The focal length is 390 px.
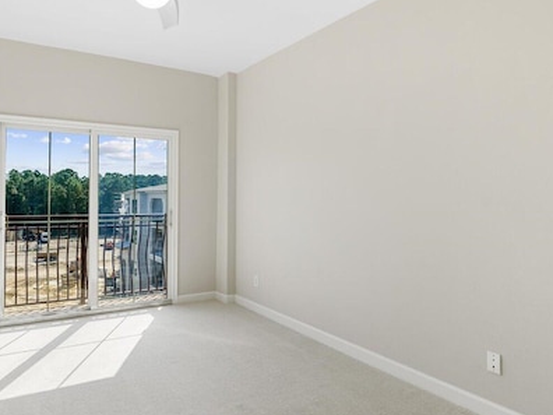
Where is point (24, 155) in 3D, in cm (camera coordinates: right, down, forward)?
(-252, -52, 357)

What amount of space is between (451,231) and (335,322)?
49.8 inches

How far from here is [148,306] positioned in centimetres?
428

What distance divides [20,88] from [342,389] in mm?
3791

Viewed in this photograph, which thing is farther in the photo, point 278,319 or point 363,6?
point 278,319

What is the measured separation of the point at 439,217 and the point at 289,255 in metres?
1.56

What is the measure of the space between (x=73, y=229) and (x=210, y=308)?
1727mm

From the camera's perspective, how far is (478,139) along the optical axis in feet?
8.12

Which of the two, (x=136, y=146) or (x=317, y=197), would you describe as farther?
(x=136, y=146)

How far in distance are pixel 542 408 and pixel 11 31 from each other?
184 inches

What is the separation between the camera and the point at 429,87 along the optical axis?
2712 millimetres

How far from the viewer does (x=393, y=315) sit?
2.95m

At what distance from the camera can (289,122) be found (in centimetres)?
386

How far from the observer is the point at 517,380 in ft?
7.64

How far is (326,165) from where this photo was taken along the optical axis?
11.4ft

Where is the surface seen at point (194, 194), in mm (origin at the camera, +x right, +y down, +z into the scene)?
(-996, -153, 4583)

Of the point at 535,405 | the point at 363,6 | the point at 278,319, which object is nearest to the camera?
the point at 535,405

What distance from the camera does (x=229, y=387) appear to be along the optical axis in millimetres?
2563

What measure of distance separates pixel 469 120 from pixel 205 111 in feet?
9.85

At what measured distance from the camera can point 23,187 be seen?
3595 millimetres

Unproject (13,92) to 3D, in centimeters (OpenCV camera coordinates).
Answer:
(-253, -110, 341)

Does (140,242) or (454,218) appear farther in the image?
(140,242)

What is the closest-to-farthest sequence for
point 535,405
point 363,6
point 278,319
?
point 535,405, point 363,6, point 278,319
